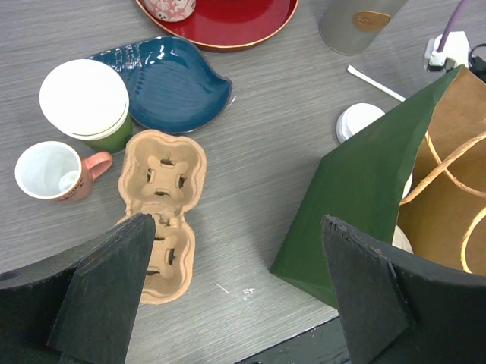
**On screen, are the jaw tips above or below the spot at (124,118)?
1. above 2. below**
2. below

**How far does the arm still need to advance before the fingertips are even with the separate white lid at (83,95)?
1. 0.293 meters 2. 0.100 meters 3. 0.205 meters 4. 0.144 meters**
3. 0.205 meters

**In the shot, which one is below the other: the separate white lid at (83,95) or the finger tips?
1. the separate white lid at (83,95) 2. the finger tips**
2. the finger tips

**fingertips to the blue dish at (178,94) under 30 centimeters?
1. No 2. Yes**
1. No

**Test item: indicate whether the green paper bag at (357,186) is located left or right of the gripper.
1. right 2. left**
1. right

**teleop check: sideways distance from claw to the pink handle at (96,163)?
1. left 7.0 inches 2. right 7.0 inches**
1. left 7.0 inches

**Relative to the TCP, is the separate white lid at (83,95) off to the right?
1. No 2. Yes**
1. No

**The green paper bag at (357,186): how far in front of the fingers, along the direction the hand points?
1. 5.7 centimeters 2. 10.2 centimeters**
2. 10.2 centimeters

